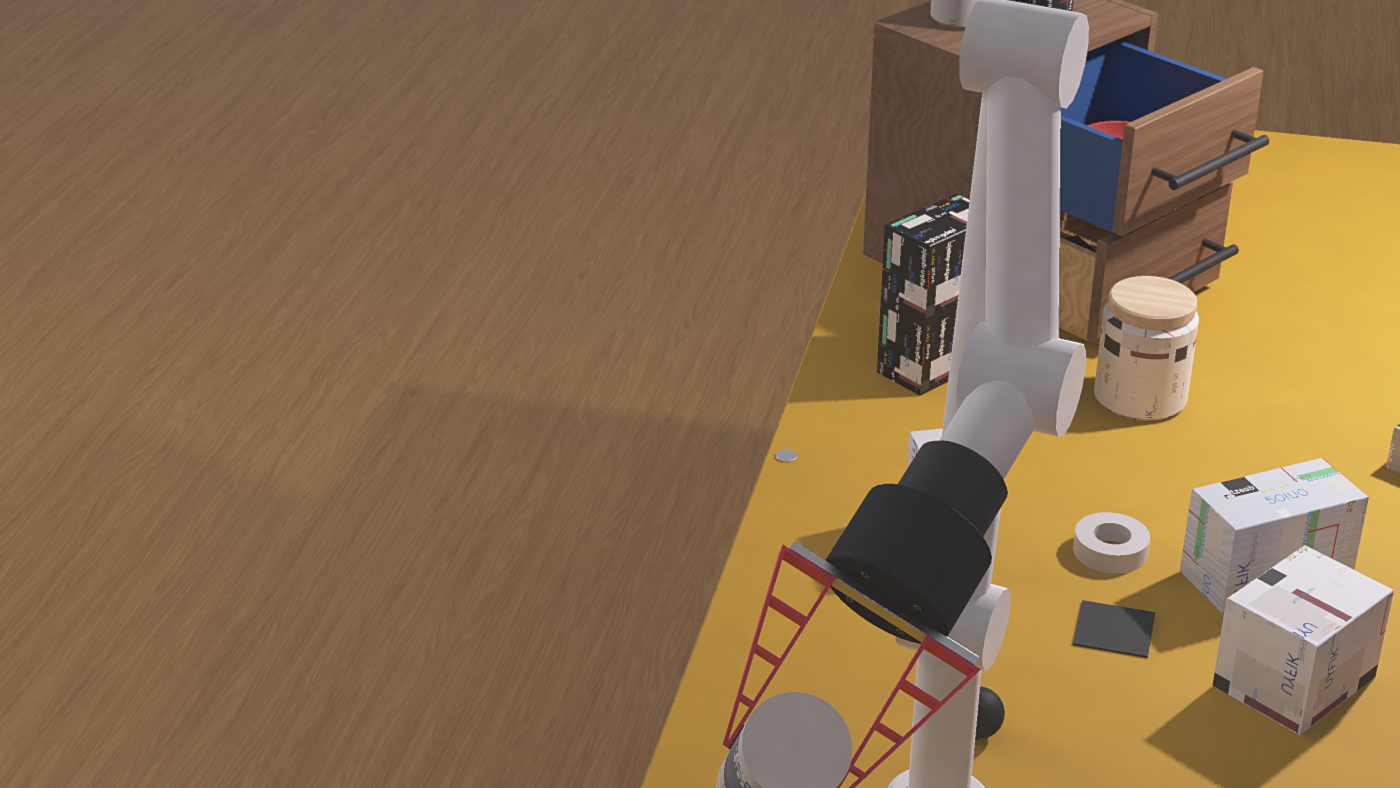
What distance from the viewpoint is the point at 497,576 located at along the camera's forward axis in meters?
3.269

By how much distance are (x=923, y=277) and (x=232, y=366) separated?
80.84 inches

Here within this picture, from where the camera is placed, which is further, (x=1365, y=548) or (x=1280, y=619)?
(x=1365, y=548)

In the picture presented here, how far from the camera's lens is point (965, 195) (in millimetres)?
2168

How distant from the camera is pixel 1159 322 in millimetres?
1975

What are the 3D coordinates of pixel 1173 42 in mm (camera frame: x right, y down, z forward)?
(1099, -816, 5050)

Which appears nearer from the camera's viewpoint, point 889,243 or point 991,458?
point 991,458

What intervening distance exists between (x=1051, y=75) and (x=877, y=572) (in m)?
0.309

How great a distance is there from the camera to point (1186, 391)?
2035 mm

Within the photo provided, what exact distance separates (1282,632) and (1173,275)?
1.895ft

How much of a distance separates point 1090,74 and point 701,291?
1.844 m

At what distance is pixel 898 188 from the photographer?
2237 mm

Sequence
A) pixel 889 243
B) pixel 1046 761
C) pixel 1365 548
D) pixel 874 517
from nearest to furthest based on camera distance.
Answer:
pixel 874 517, pixel 1046 761, pixel 1365 548, pixel 889 243

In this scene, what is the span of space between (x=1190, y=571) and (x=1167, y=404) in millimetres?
249

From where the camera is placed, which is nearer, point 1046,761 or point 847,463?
point 1046,761

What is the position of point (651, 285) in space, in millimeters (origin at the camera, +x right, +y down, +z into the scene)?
(-90, -202, 4043)

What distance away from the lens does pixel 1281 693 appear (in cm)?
165.1

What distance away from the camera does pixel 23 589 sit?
323.6 centimetres

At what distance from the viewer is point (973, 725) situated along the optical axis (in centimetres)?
149.4

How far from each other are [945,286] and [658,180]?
7.998ft

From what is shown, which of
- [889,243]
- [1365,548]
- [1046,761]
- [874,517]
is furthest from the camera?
[889,243]

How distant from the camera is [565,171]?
14.611 ft

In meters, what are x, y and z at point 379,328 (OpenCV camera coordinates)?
(-0.575, -0.117, 3.902)
